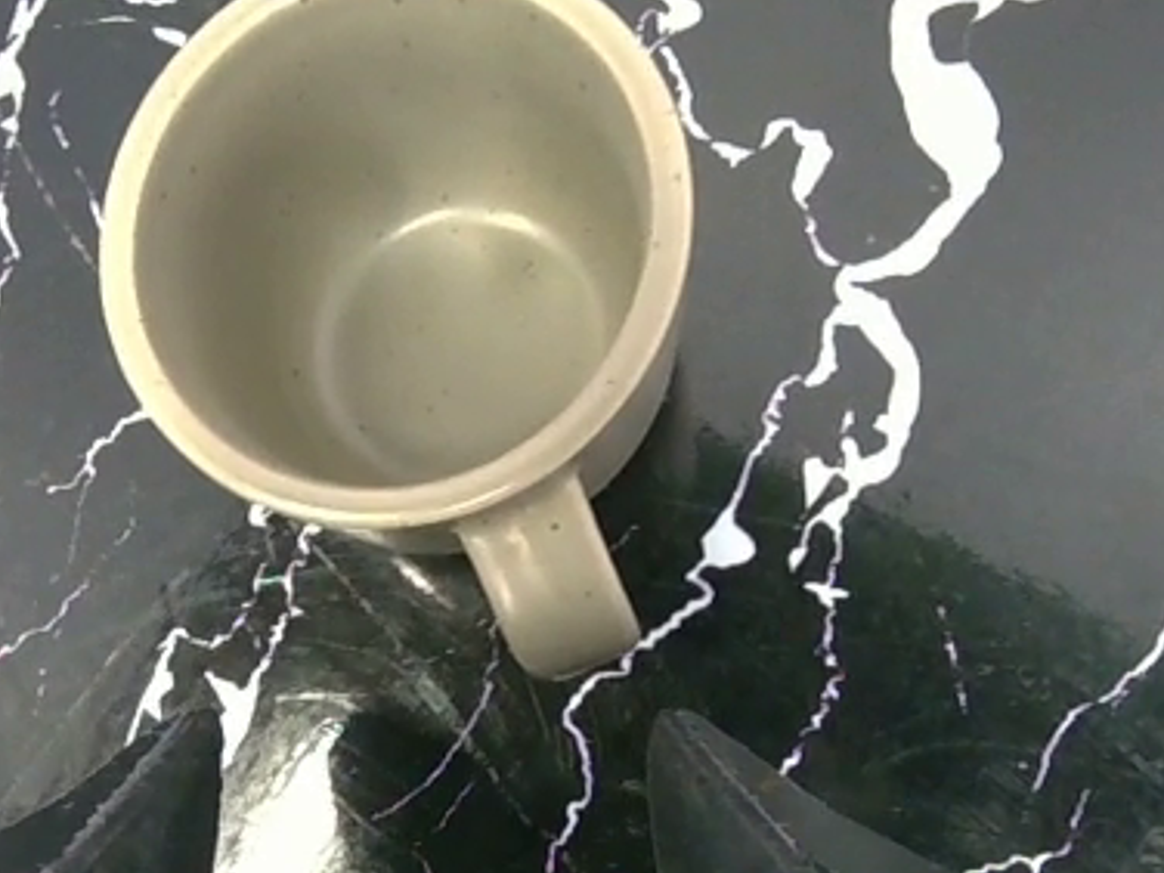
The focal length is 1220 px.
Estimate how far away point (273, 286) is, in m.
0.164
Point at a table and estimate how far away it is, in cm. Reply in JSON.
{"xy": [1054, 289], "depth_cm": 16.7}
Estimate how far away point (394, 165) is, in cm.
16.3
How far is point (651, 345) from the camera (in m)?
0.124
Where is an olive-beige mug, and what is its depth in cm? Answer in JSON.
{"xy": [397, 224], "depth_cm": 17.4}
